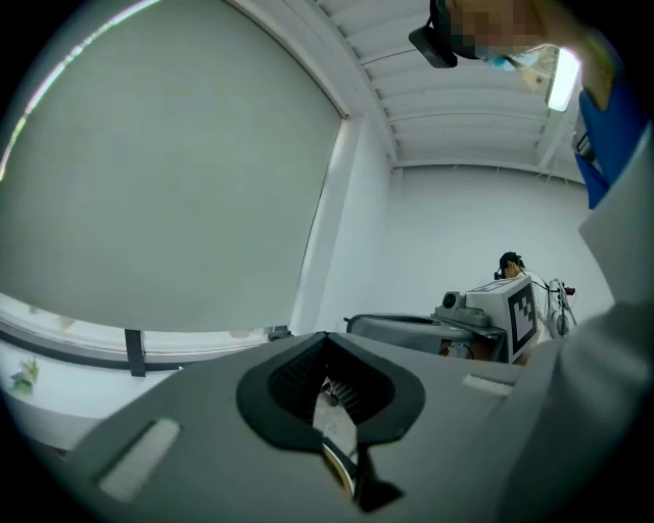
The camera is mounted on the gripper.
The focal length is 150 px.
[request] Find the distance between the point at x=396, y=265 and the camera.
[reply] ~183.6 cm
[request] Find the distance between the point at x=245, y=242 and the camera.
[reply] ~78.0 cm
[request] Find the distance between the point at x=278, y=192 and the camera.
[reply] ~89.6 cm
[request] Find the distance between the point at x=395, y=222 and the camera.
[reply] ~194.4 cm
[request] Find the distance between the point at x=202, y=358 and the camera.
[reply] ~69.2 cm
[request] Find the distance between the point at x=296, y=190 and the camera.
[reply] ~101.0 cm
